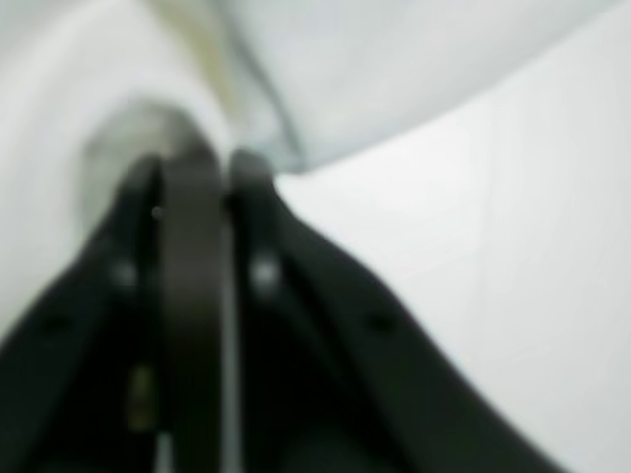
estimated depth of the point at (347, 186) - 11.6 cm
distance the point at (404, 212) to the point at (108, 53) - 5.1 cm
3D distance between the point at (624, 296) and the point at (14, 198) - 9.3 cm
